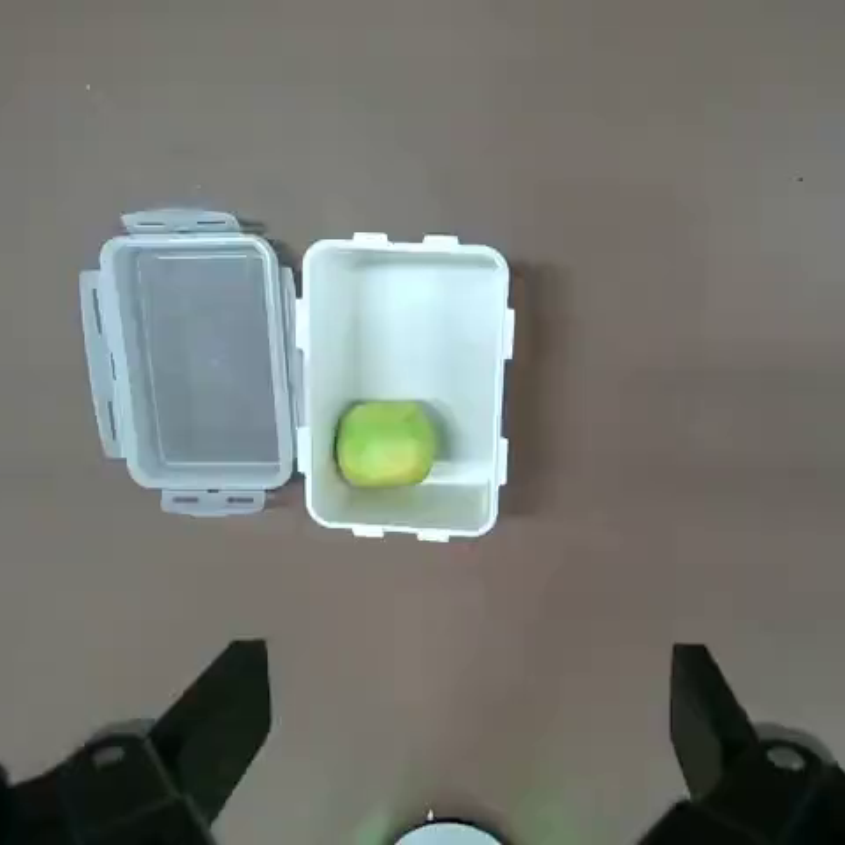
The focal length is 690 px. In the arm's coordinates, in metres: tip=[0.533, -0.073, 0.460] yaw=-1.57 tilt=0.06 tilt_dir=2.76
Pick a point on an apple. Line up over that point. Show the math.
Apple: at (384, 442)
Where the gripper would land: (521, 393)
Error right in the image ≈ -0.105 m
Error up in the image ≈ -0.028 m
Image right, in the arm's axes = (cos(yaw), sin(yaw)) = (cos(-1.57), sin(-1.57)) = (0.001, -1.000)
Image up, in the arm's axes = (-sin(yaw), cos(yaw)) = (1.000, 0.001)
Move = error right × image right + error up × image up = -0.105 × (0.001, -1.000) + (-0.028) × (1.000, 0.001) = (-0.028, 0.105) m
Target = tip + move = (0.533, -0.073) + (-0.028, 0.105) = (0.505, 0.032) m
Distance to move = √((-0.028)² + 0.105²) = 0.109 m
Lined up before the move (within 0.02 m)? 0.109 ≥ 0.02, so no
